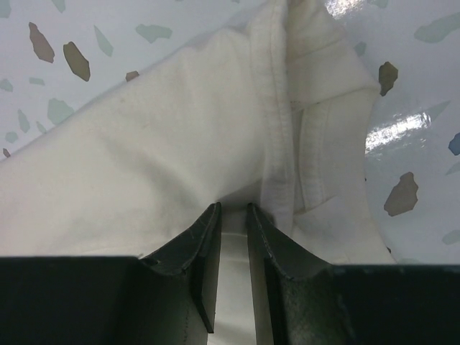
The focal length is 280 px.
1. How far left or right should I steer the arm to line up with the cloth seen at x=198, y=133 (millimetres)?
left: 17
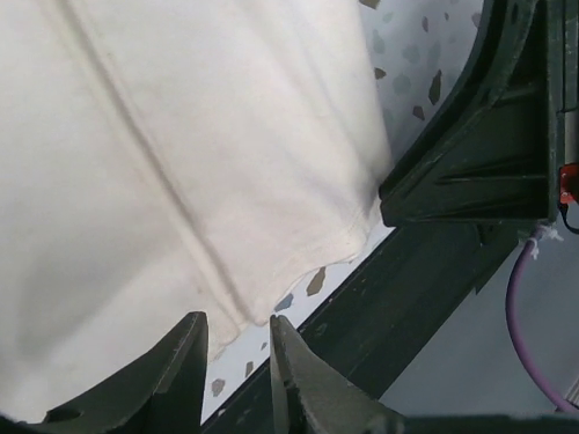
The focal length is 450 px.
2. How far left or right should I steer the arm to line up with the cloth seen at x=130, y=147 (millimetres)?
left: 43
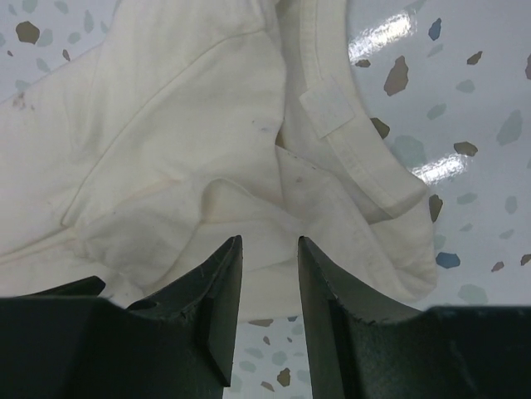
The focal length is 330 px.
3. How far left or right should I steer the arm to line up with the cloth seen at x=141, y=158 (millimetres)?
left: 98
